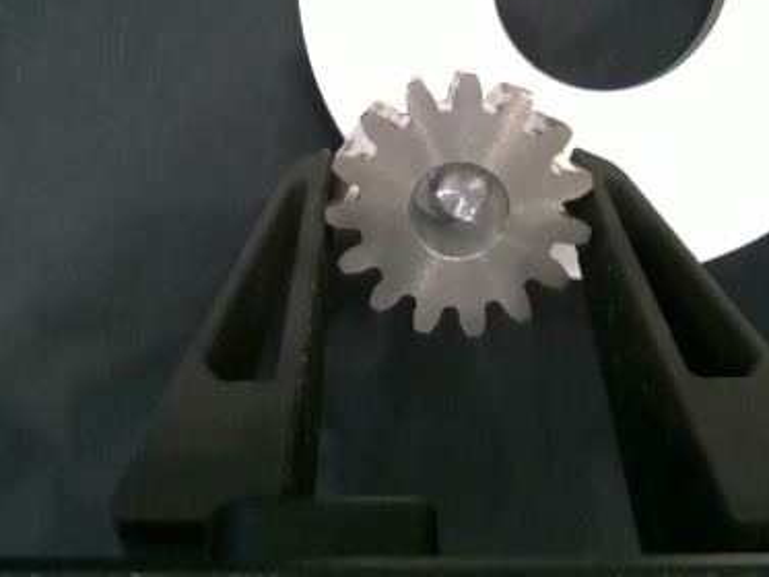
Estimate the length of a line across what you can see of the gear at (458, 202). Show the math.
Real size ~ 3.7 cm
Edge pixels: (450, 306), (470, 74)
Size in the image = sqrt((470 - 450)**2 + (306 - 74)**2) = 233 px
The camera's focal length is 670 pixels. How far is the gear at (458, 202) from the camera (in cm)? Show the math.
Distance from the camera = focal length * real size / size in the image = 670 * 3.7 / 233 = 10.6 cm
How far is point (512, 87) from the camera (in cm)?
10.7
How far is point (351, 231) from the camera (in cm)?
11.5
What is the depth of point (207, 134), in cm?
15.9
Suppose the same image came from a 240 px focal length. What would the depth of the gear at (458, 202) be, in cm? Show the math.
Distance from the camera = focal length * real size / size in the image = 240 * 3.7 / 233 = 3.8 cm
